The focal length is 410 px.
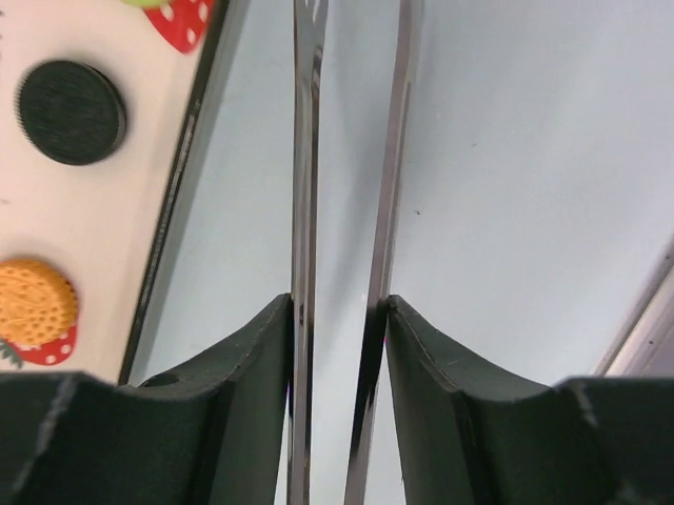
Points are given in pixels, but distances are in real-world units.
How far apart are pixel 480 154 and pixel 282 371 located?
0.147 m

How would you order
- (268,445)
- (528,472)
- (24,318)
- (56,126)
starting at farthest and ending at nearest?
(24,318), (56,126), (268,445), (528,472)

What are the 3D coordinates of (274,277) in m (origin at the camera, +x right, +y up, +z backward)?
(-0.037, -0.012, -0.224)

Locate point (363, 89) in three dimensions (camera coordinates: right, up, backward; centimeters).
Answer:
(1.0, 7.8, -19.4)

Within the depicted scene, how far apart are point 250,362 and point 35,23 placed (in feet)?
0.654

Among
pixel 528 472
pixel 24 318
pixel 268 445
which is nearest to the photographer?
pixel 528 472

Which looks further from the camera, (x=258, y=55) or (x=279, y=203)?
(x=279, y=203)

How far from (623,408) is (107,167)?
227 millimetres

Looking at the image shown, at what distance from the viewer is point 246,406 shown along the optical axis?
7.5 cm

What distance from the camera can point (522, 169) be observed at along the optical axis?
205 millimetres

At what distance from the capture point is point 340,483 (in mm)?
270

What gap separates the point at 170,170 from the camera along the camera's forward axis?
0.632 feet

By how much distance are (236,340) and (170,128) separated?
139 mm

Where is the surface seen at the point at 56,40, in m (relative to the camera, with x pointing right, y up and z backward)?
(-0.130, 0.098, -0.185)

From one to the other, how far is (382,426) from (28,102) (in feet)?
0.831

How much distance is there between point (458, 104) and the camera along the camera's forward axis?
19.6cm

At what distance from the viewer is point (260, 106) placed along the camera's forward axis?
0.646 feet

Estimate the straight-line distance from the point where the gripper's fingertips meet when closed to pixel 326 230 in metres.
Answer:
0.071

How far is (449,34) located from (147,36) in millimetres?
137

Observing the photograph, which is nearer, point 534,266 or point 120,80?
point 120,80

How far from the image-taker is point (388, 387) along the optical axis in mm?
246

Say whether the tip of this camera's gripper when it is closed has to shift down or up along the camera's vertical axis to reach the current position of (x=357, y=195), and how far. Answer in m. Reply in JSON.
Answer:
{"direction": "up", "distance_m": 0.047}

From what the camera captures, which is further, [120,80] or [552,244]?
[552,244]

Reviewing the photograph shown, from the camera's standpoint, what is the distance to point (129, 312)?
8.93 inches

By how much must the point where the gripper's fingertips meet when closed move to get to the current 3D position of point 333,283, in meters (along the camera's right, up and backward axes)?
(-0.003, 0.001, -0.076)

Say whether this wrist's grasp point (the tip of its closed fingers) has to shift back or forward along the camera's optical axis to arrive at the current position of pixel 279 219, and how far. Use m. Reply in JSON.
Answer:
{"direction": "forward", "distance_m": 0.065}

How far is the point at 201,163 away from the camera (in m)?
0.204
